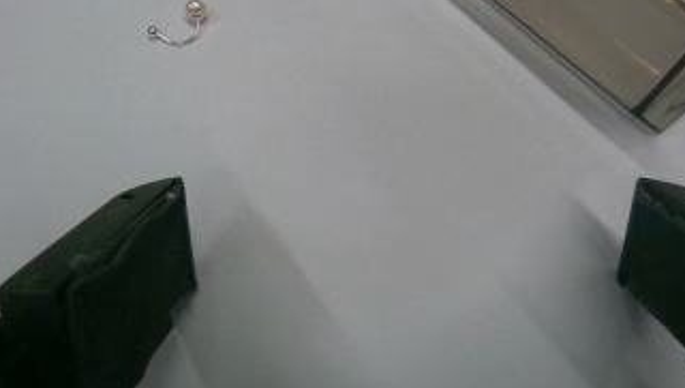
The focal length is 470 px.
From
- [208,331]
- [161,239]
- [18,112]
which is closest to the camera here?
[161,239]

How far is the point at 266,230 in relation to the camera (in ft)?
0.348

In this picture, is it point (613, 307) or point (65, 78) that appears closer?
point (613, 307)

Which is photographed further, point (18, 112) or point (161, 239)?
point (18, 112)

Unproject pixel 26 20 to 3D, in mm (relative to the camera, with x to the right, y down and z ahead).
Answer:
(-90, -50, 135)

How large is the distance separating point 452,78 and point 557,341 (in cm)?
6.8

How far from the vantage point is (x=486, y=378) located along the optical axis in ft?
0.300

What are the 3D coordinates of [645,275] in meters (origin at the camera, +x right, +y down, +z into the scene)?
(0.052, 0.014, 0.078)

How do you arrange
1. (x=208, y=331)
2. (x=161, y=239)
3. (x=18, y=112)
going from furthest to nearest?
1. (x=18, y=112)
2. (x=208, y=331)
3. (x=161, y=239)

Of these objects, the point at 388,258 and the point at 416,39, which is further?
the point at 416,39

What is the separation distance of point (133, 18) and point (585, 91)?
0.415 feet

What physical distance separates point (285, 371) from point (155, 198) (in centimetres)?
4.3

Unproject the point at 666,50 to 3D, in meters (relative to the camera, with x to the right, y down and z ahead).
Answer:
(0.069, -0.030, 0.093)

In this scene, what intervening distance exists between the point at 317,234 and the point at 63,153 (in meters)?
0.066

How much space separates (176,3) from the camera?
0.135 meters

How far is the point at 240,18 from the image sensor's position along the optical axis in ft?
0.433

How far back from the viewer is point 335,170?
0.111 metres

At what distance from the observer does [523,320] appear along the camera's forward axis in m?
0.096

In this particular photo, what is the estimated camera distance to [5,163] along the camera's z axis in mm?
116

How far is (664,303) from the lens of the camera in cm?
7.4

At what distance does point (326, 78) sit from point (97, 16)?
7.1cm

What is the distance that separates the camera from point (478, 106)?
0.383 feet
